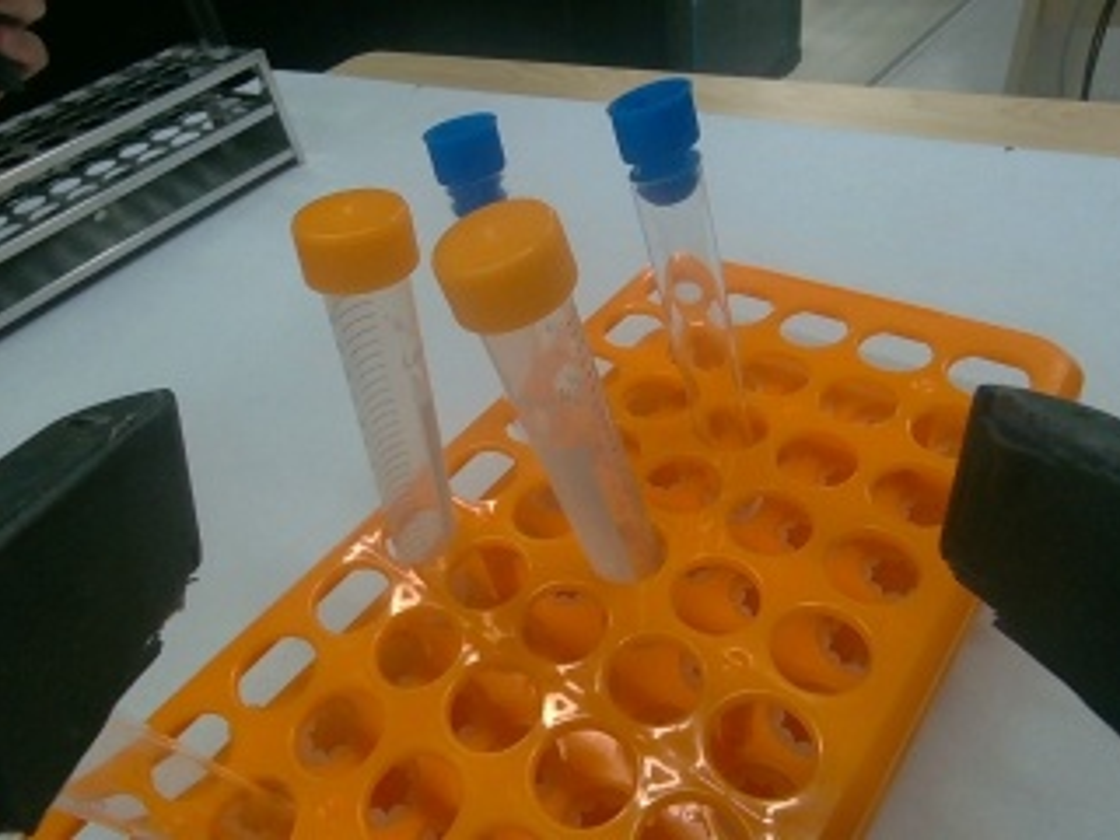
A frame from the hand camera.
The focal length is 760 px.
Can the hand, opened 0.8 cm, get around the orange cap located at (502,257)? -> No
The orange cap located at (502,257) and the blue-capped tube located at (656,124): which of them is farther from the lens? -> The blue-capped tube, it's more distant.
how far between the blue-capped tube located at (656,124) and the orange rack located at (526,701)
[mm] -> That's roughly 113 mm.
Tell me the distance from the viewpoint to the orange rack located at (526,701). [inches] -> That's 5.9 in.
